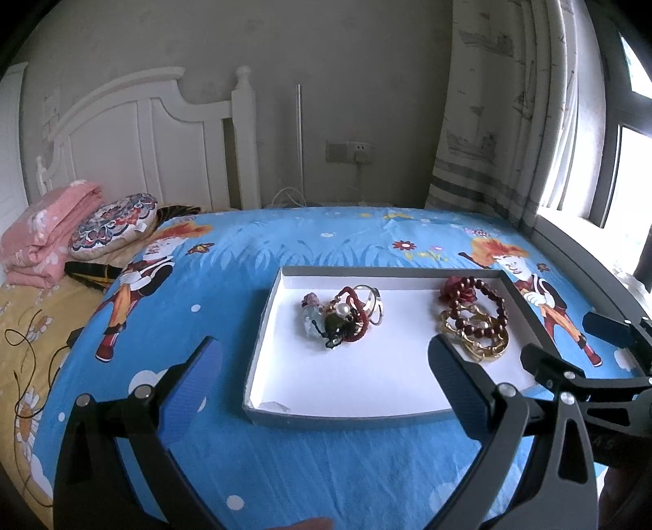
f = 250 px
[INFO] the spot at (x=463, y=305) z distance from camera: 25 cm
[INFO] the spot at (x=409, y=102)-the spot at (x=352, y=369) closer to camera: the spot at (x=352, y=369)
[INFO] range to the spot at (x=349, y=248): 39 cm
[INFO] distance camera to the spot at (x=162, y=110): 69 cm
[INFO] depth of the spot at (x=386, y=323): 25 cm
